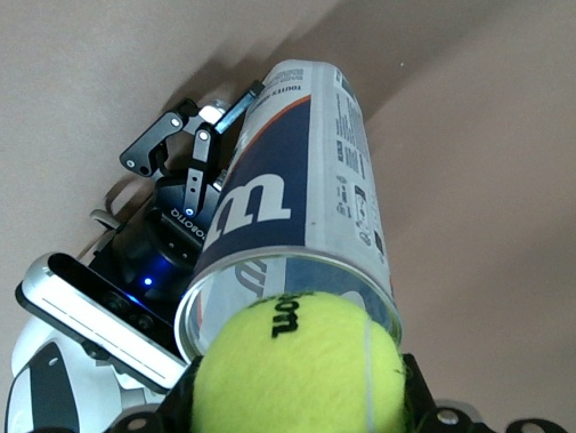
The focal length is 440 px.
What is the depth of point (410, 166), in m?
0.35
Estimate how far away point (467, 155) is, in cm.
34.9
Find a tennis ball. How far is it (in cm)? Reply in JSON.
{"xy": [297, 386], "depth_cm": 11.2}
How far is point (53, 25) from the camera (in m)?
0.28
